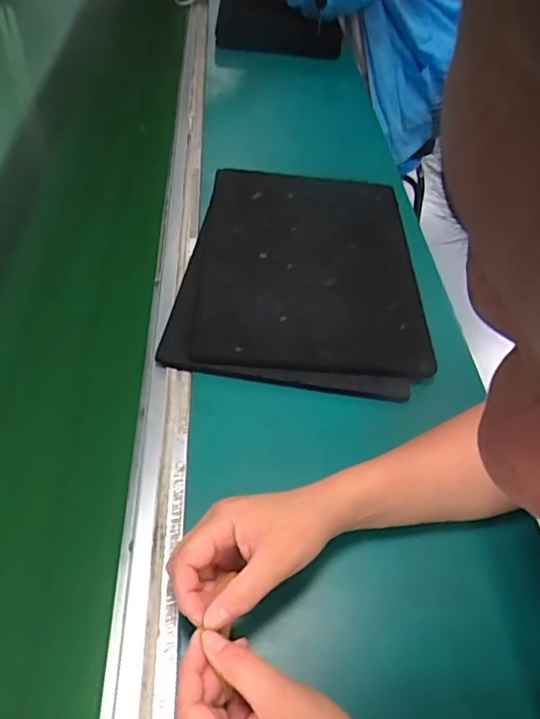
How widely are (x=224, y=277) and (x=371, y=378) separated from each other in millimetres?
199

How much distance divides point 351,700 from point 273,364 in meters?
0.29

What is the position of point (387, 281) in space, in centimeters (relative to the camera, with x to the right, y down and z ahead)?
(13.7, -9.1, 62.6)

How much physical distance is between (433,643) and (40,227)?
2.087ft

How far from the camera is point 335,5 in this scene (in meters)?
1.07

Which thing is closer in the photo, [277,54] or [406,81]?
[277,54]

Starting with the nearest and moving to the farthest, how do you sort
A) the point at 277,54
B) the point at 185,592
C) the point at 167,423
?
the point at 185,592 → the point at 167,423 → the point at 277,54

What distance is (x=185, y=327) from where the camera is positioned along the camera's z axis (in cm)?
54.4

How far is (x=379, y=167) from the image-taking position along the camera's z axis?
134.6 cm

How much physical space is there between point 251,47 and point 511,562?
1.11 metres

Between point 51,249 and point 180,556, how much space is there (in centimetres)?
47.9

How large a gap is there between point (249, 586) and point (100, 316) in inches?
16.45

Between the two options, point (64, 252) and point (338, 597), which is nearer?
point (338, 597)

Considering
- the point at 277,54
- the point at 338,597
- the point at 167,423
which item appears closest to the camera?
the point at 338,597

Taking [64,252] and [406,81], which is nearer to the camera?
[64,252]

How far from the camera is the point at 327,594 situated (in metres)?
0.41

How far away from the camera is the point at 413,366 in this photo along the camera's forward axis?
544 mm

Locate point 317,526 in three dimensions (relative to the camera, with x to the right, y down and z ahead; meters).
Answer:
(0.033, 0.115, 0.370)

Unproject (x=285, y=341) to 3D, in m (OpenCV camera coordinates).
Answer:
(0.016, -0.018, 0.549)

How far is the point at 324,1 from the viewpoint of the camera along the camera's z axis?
40.44 inches

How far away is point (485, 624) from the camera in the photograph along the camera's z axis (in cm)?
40.7

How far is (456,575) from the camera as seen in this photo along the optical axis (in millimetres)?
431

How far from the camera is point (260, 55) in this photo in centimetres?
113.3
